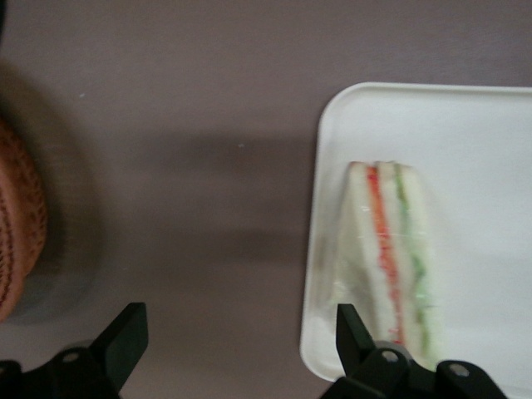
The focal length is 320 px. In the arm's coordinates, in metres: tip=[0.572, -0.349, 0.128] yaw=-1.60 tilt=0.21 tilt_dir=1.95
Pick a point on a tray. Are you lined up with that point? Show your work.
Tray: pixel (482, 133)
Spot straight below the gripper: (281, 228)
Offset right in the picture ≈ 0.150 m
Offset up in the picture ≈ 0.081 m
Picture right, in the arm's axes = (cos(yaw), sin(yaw)) = (cos(-1.60), sin(-1.60)) = (-0.029, -1.000)
Picture up, in the arm's axes = (-sin(yaw), cos(yaw)) = (1.000, -0.029)
Move = offset right · picture right + offset up · picture up = 0.150 · (-0.029, -1.000) + 0.081 · (1.000, -0.029) = (0.077, -0.152) m
New position = tip + move = (0.572, -0.349) + (0.077, -0.152) = (0.649, -0.501) m
Length of the move = √(0.077² + (-0.152)²) = 0.170 m
Lined up (within 0.02 m)? 0.170 ≥ 0.02, so no
